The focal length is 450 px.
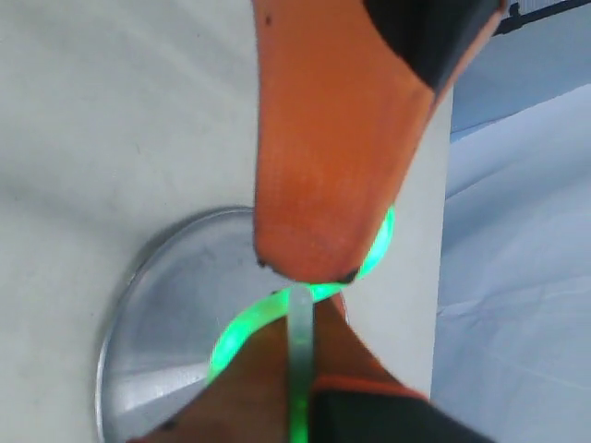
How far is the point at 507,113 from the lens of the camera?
1100 millimetres

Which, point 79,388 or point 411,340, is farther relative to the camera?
point 411,340

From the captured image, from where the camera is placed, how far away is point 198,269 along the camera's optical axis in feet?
1.181

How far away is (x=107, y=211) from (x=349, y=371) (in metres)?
0.283

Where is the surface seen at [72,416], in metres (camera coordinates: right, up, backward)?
(-0.137, -0.132, -0.284)

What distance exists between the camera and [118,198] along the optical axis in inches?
13.00

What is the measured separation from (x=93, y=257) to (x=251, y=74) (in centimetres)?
23.0

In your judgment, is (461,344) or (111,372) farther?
(461,344)

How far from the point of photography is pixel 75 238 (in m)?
0.305

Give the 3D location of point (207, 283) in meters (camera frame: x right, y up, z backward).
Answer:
(-0.069, -0.064, -0.363)

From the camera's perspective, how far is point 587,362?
700mm

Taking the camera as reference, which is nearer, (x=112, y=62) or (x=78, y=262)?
(x=78, y=262)

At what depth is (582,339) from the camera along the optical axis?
2.368 feet

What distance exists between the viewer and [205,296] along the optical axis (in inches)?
14.17

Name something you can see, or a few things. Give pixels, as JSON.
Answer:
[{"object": "stick", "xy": [242, 324]}]

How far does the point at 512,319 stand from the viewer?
809 millimetres

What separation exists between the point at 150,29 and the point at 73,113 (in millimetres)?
103

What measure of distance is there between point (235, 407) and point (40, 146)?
0.289 m
